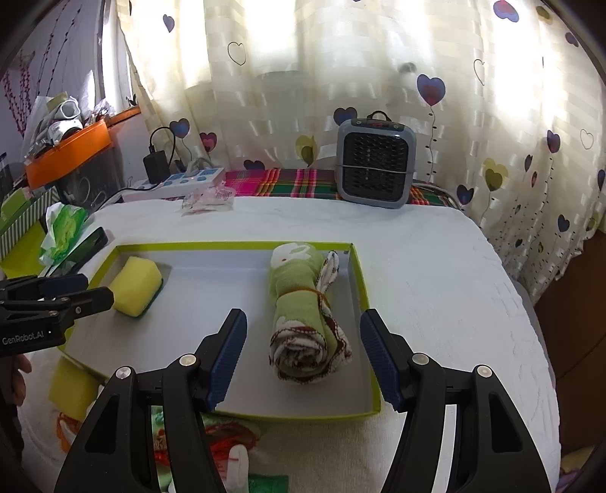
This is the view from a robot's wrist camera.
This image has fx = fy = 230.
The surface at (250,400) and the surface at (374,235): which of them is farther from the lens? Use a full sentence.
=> Of the surface at (250,400) and the surface at (374,235), the camera is farther from the surface at (374,235).
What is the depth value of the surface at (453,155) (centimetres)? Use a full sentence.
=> In this image, the depth of the surface at (453,155) is roughly 36.7 centimetres.
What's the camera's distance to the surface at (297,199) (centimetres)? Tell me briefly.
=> The surface at (297,199) is at a depth of 36.1 centimetres.
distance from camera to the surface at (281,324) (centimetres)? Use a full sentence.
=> The estimated depth of the surface at (281,324) from the camera is 13.0 centimetres.
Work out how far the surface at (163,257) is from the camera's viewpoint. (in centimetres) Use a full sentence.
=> In camera coordinates, the surface at (163,257) has a depth of 22.8 centimetres.
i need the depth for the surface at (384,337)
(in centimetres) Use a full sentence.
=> From the viewpoint of this photo, the surface at (384,337) is 8.6 centimetres away.
